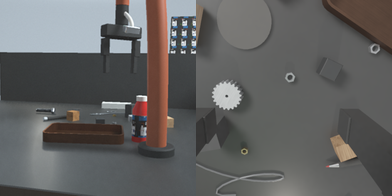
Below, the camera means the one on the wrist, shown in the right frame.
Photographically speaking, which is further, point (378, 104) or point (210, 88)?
point (378, 104)

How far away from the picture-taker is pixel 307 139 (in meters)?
0.372

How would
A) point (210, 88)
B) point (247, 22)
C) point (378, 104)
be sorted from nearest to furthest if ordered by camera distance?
point (247, 22) → point (210, 88) → point (378, 104)

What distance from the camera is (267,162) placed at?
1.245 feet

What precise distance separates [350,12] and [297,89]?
162 mm

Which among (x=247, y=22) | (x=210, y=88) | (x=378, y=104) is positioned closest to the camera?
(x=247, y=22)

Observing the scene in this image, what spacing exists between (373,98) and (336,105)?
2.98 inches

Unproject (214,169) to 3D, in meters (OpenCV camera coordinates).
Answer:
(-0.172, 0.155, 0.373)

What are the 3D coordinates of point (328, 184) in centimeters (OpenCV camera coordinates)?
(7.9, 19.9, 41.0)

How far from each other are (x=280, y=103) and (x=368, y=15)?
22.0cm

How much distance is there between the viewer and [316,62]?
0.329 meters

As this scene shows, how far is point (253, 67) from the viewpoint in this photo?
1.053ft

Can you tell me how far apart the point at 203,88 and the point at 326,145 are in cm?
27.6

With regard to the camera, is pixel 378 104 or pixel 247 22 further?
pixel 378 104

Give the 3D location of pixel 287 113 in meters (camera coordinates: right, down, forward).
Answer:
(-0.013, 0.032, 0.352)

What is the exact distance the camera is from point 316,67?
1.089 feet

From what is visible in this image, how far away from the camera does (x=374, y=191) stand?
42.5 centimetres

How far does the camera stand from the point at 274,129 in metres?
0.359

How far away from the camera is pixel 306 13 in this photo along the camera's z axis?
11.98 inches

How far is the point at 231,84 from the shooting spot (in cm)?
30.8

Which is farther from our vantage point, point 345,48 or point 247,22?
point 345,48

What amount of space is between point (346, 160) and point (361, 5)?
30.4cm

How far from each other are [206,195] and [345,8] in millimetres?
482
